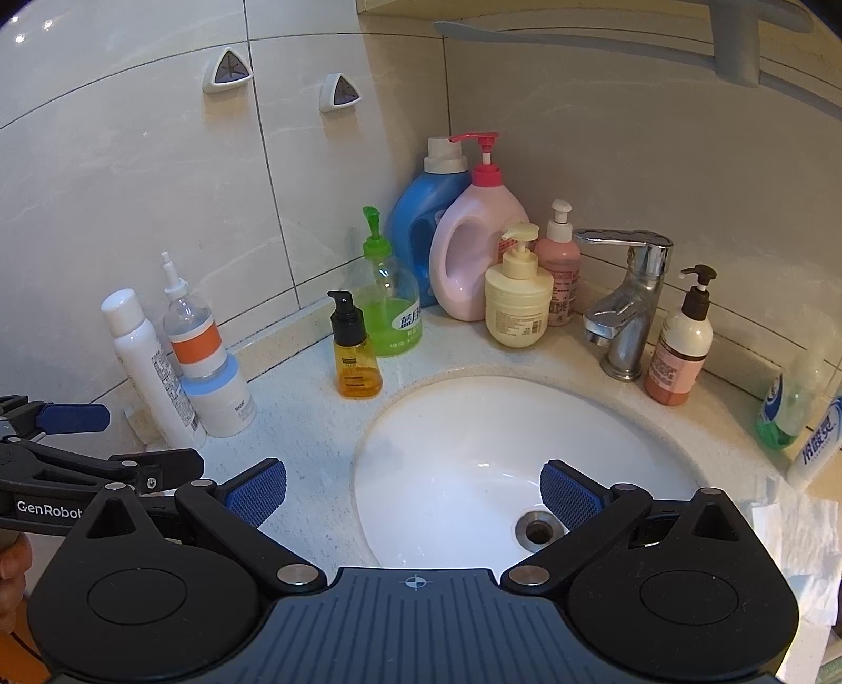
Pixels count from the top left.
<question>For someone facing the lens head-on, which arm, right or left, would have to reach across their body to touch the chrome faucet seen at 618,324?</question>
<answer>right</answer>
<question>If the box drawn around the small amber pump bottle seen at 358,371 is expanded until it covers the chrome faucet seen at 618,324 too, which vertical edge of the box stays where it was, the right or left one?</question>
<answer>left</answer>
